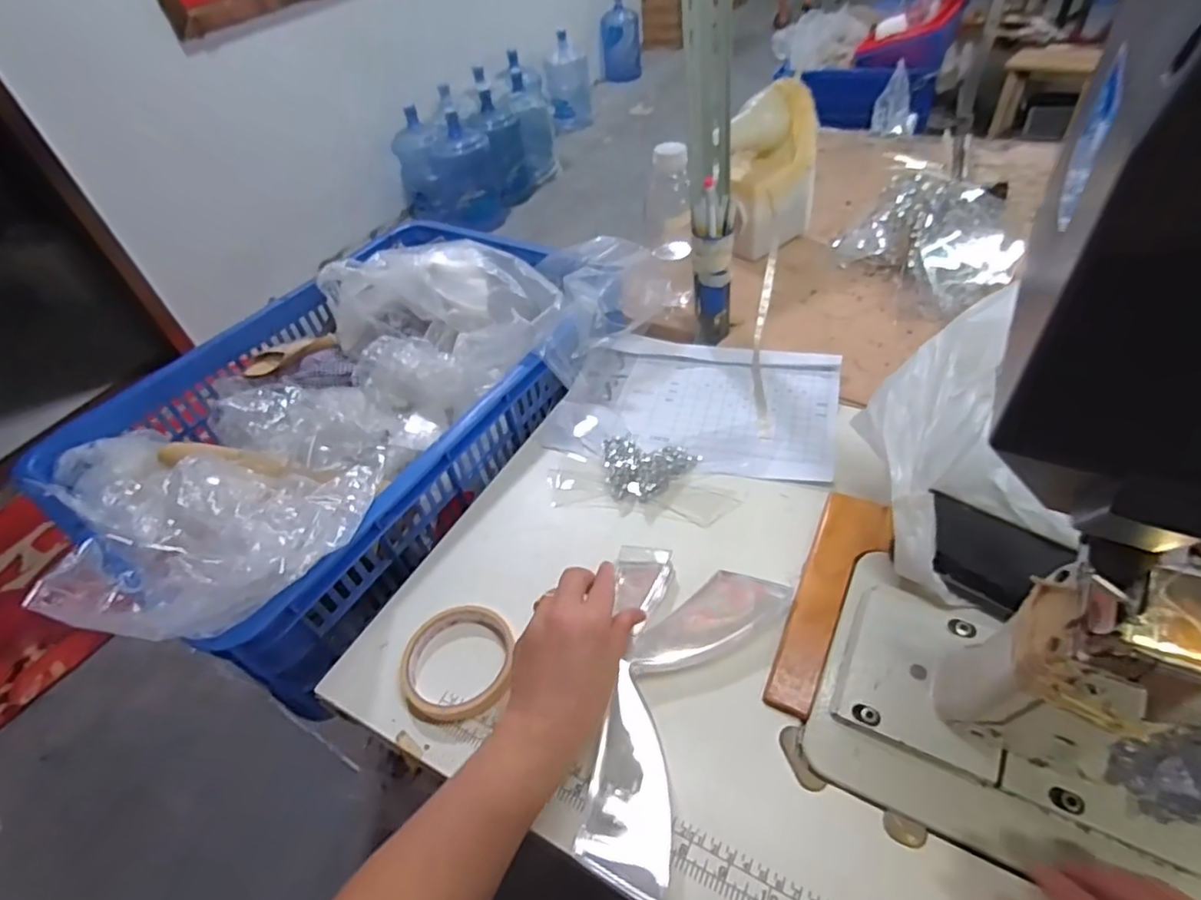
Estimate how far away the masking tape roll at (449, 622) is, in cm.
48.1
